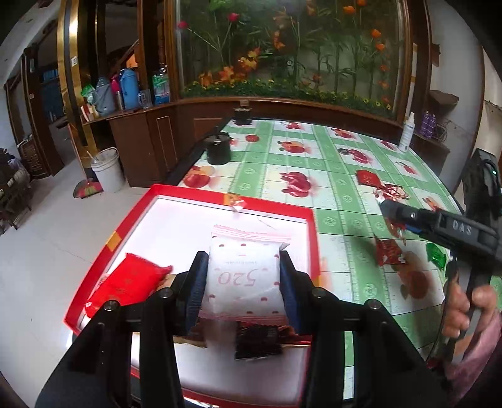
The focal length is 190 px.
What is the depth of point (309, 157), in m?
0.47
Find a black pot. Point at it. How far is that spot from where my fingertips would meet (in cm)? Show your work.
Where the fingertips would meet: pixel (241, 256), depth ≈ 13.1 cm
Black pot: pixel (216, 143), depth ≈ 40.6 cm
Forward = object depth - fingertip depth = 40.6 - 13.1 = 27.5 cm
Right of the fingertips ≈ -5.4 cm
Down from the fingertips ≈ -17.0 cm
Total distance = sqrt(forward^2 + right^2 + down^2) = sqrt(27.5^2 + (-5.4)^2 + (-17.0)^2) = 32.8 cm
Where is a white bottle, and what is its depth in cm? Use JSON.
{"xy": [401, 146], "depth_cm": 56.7}
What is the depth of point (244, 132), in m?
0.60
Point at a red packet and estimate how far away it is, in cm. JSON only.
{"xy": [136, 276], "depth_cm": 18.0}
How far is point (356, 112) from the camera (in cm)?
113.4
